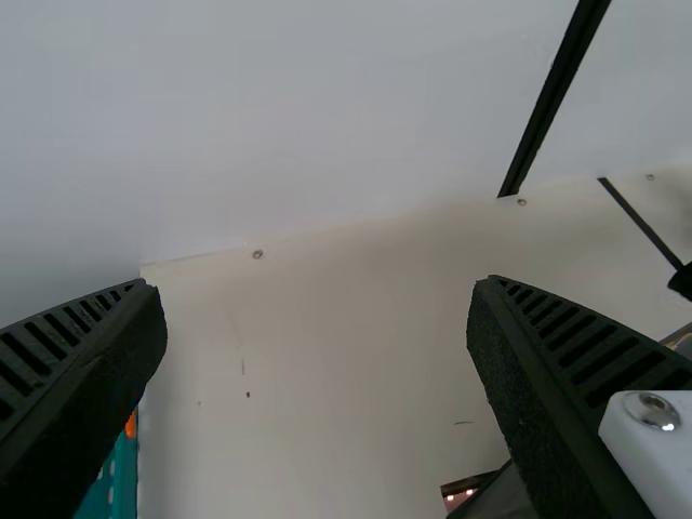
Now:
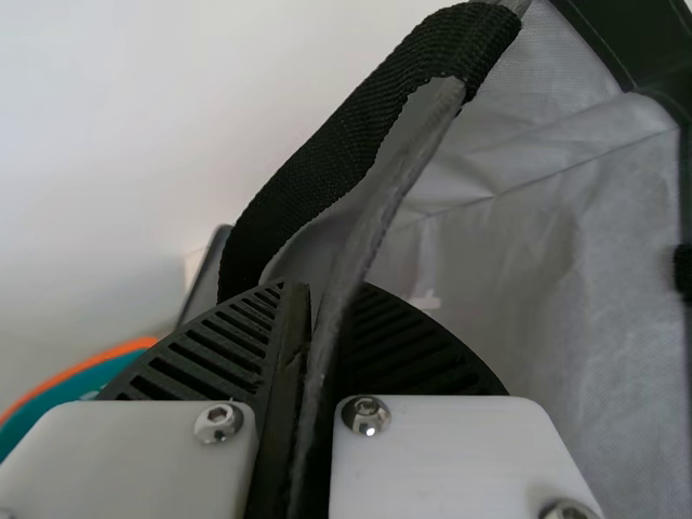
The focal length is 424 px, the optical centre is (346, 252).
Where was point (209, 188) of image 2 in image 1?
[197, 212]
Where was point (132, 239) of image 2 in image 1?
[98, 239]
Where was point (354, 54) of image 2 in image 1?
[359, 145]
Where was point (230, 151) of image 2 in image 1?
[232, 187]
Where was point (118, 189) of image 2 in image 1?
[114, 192]
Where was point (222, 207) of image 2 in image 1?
[199, 230]
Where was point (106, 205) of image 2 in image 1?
[92, 203]
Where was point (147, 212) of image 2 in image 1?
[128, 218]
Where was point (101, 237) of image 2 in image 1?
[67, 230]
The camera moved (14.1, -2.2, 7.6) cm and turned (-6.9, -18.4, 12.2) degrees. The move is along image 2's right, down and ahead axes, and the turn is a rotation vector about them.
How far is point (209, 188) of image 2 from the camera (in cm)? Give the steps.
In image 1: (197, 212)
Lens distortion: small
With the camera's turn undone = (197, 212) rotated by (6.9, 18.4, -12.2) degrees = (327, 181)
Shift in x = 327 - 209 = 118 px
Pixels from centre = 327 - 346 = -19 px
Depth = (focal length * move right - pixels from centre * move ahead) / shift = (424 * 14.1 - (-19) * 7.6) / 118 = (5978.4 - (-144.4)) / 118 = 6122.8 / 118 = 51.9 cm
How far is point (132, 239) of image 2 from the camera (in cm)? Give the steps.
In image 1: (98, 239)
Lens distortion: small
With the camera's turn undone = (98, 239) rotated by (6.9, 18.4, -12.2) degrees = (252, 225)
Shift in x = 252 - 132 = 120 px
Pixels from centre = 252 - 346 = -94 px
Depth = (focal length * move right - pixels from centre * move ahead) / shift = (424 * 14.1 - (-94) * 7.6) / 120 = (5978.4 - (-714.4)) / 120 = 6692.8 / 120 = 55.8 cm
